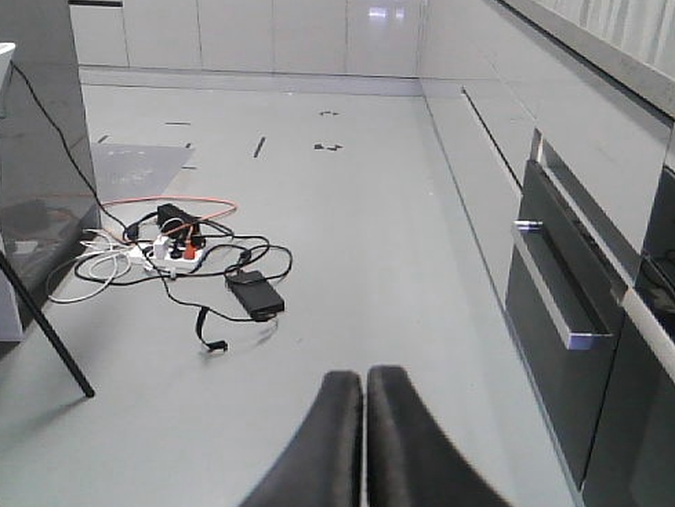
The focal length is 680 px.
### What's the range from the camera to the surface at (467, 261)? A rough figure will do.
2.1 m.

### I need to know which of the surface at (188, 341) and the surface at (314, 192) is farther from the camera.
The surface at (314, 192).

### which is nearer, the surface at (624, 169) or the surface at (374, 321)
The surface at (624, 169).

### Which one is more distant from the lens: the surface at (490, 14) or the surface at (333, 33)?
The surface at (333, 33).

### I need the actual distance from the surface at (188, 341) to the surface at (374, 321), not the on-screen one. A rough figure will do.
0.5 m.

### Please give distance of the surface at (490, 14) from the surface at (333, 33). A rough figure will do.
1.9 m.

